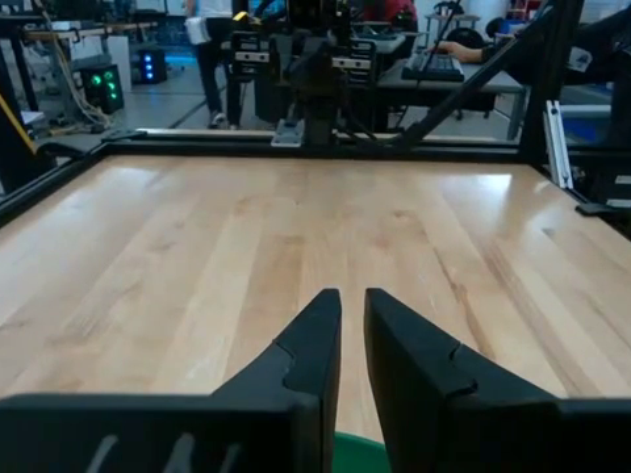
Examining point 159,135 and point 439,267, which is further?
point 159,135

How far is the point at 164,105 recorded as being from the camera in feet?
14.67

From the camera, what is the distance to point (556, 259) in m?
0.44

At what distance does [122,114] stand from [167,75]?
1351 mm

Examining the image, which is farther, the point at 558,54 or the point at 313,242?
the point at 558,54

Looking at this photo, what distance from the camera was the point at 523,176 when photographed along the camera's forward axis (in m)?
0.68

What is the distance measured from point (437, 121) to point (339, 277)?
430 millimetres

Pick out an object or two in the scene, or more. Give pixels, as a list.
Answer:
- plates [354, 456]

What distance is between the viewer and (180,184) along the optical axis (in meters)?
0.61

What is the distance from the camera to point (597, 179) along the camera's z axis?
74.4 centimetres

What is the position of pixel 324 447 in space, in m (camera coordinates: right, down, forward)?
(0.001, 0.030, 0.060)

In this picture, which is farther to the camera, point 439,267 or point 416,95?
point 416,95

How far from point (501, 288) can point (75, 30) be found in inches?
185.76

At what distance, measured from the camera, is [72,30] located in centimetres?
391.8

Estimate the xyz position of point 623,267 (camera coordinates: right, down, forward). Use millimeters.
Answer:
(316, 32, 432)

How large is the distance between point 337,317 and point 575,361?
0.30 meters

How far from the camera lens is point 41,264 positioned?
418 mm

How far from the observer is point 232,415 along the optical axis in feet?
0.11
